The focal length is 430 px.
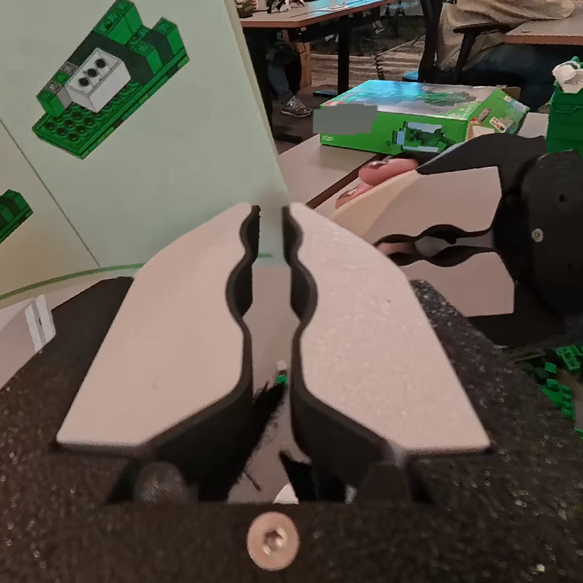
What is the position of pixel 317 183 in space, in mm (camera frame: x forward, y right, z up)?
(689, 39, 179)

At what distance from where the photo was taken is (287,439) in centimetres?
34.5

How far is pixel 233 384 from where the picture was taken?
0.074 metres

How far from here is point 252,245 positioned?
122 millimetres

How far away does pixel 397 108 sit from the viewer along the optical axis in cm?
73.1

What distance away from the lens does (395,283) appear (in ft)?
0.316

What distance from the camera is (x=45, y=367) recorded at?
2.95 inches

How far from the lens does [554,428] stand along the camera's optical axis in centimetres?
7.2

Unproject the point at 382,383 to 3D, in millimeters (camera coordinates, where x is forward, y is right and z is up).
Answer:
(76, 15, -15)

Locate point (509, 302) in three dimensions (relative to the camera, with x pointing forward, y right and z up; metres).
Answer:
(0.188, 0.090, -0.003)

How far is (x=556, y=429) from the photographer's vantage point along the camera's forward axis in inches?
2.82

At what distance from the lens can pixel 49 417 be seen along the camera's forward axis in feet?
0.222

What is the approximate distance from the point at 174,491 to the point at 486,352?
57 millimetres
